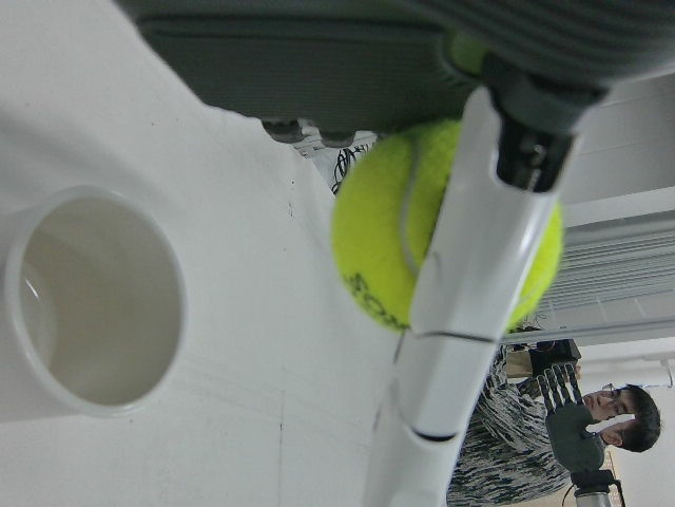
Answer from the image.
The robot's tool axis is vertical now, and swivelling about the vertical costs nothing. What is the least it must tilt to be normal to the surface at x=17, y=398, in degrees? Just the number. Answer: 87
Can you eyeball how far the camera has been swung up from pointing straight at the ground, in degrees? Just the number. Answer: 73
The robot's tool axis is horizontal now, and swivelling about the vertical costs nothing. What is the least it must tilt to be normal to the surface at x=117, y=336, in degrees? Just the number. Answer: 4
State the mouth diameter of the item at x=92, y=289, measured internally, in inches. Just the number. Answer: 3.5
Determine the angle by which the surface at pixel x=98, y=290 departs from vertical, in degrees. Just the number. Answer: 4
